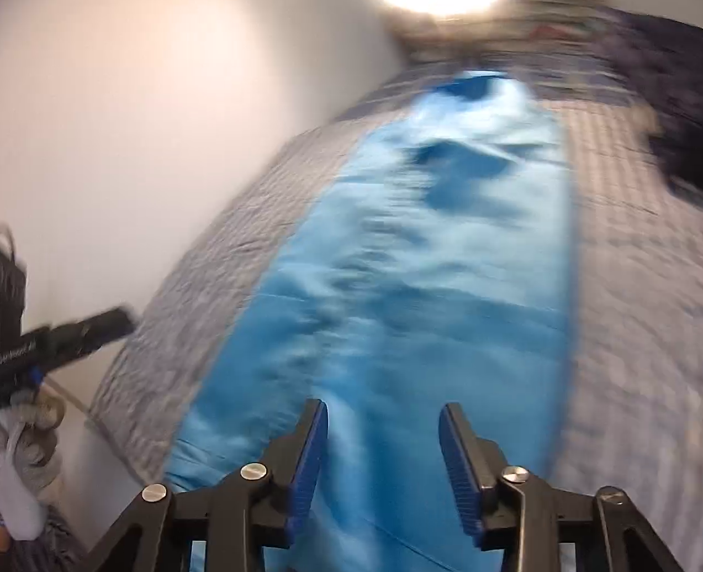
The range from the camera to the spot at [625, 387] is 169 mm.
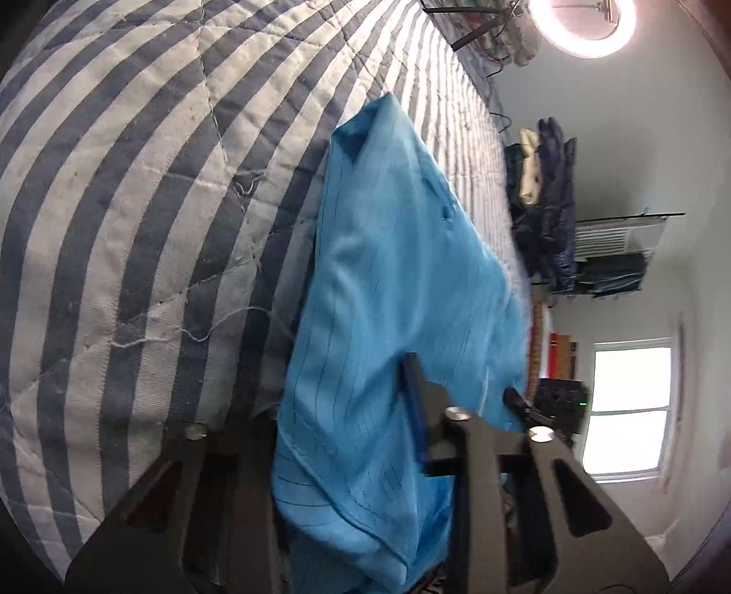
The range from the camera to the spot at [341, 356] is 100 mm.
